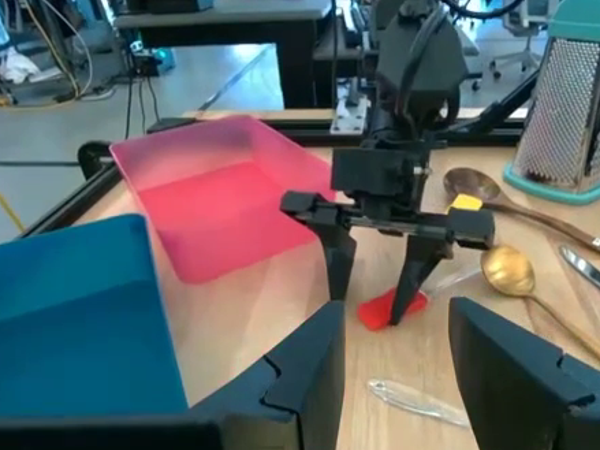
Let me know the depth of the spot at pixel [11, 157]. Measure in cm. 311.5 cm.
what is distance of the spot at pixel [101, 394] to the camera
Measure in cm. 32.8 cm.
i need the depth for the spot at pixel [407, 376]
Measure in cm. 30.7 cm.
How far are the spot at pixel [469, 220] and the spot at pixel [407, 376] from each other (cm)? 12.1 cm.
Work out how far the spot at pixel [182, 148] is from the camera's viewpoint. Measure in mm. 616 mm.
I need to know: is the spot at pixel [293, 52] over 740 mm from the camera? Yes.
